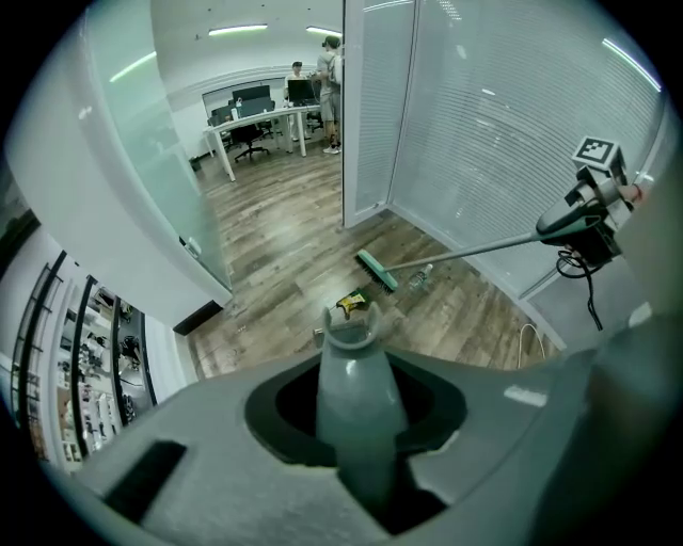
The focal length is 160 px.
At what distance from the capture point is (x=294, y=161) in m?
2.10

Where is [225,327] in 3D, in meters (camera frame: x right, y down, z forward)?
(-0.644, 0.309, 0.720)

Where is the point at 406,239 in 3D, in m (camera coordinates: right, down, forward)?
(0.438, -0.228, 1.108)

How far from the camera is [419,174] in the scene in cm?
95.8

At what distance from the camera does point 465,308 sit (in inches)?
31.27

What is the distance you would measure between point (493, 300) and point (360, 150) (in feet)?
4.08

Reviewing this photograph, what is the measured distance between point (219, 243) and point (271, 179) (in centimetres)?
116.3

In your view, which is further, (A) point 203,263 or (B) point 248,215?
(B) point 248,215

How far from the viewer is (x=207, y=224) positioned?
91.1cm

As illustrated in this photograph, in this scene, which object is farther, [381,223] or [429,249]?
[381,223]

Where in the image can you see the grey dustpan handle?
[356, 401]

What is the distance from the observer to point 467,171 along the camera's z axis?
27.68 inches

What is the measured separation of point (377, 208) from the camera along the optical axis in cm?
125.0

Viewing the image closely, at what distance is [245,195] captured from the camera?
4.963 feet

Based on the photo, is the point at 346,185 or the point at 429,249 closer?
the point at 346,185

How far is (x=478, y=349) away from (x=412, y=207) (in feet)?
3.52

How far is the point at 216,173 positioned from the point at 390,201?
118.58 inches

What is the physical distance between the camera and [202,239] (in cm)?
72.4
